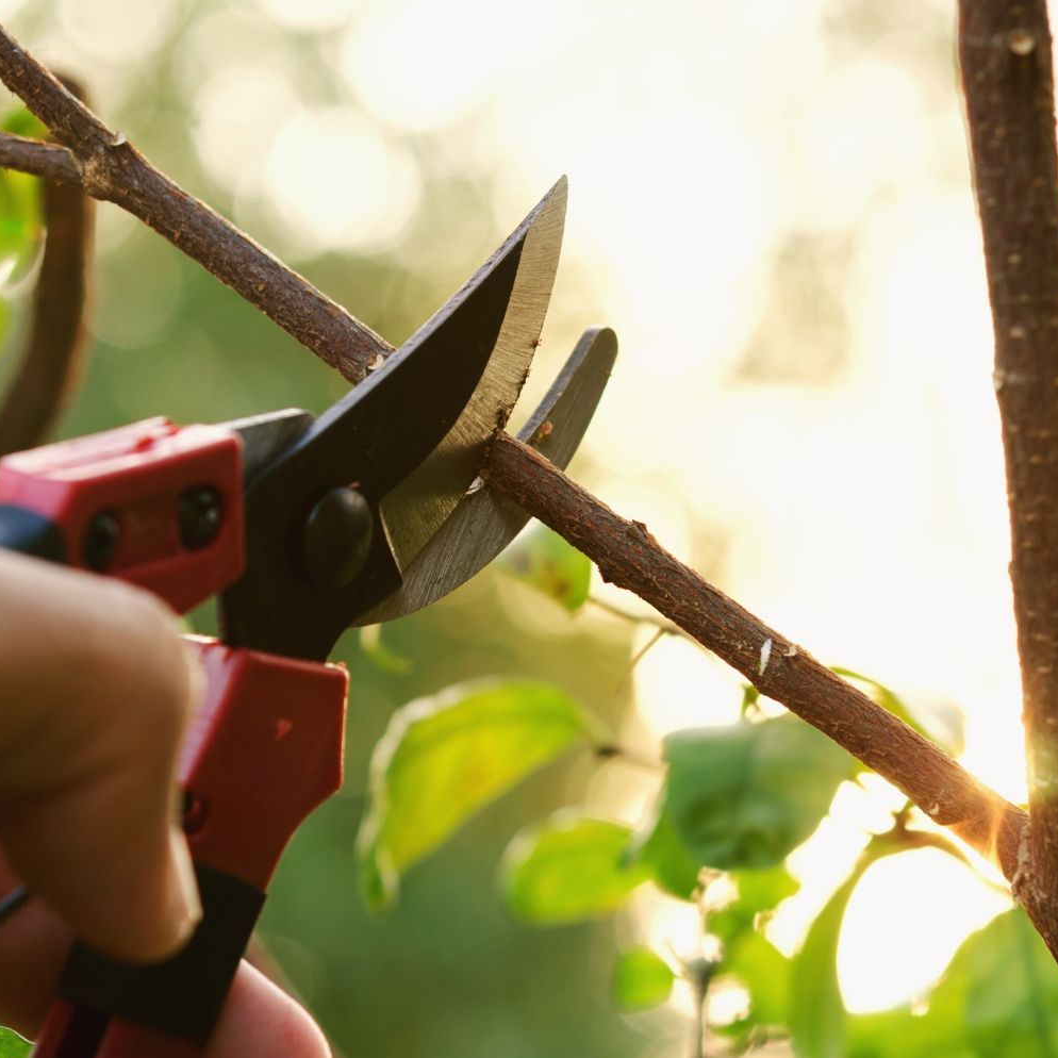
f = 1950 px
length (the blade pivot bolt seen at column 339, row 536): 1.5 cm.
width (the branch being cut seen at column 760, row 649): 0.8 cm.
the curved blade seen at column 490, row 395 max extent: 6.6 cm.
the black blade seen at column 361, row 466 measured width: 2.4 cm.
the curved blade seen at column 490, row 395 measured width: 1.9 cm.
